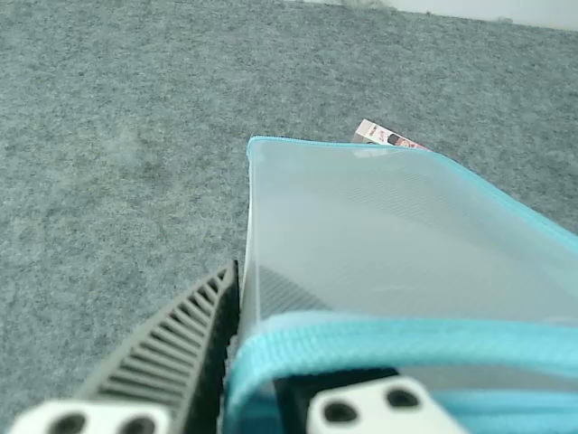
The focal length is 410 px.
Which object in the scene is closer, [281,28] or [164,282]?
[164,282]

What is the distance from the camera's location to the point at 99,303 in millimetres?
198

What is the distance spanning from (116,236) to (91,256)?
1.6 centimetres

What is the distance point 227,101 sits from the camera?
0.266m

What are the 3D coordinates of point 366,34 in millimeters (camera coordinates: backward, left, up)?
(-307, -63, 137)

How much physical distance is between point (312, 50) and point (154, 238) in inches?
6.98

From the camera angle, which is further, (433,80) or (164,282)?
(433,80)

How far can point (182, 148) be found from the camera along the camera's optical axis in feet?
0.807

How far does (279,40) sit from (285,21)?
20 millimetres

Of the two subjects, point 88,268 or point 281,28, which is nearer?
point 88,268

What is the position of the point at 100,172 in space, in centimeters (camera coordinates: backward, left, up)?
(-22.9, 10.2, 2.5)

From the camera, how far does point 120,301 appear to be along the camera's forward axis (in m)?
0.199

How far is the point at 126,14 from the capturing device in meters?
0.283

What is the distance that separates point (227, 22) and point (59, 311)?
0.719ft

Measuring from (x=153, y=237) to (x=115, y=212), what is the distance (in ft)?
0.083

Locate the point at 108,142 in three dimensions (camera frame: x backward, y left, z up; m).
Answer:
(-0.239, 0.101, 0.044)

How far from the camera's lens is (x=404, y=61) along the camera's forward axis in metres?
0.303

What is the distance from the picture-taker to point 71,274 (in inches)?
7.98

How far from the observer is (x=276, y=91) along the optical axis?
0.901 feet

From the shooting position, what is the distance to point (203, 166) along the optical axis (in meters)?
0.242

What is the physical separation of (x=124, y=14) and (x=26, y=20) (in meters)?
0.064
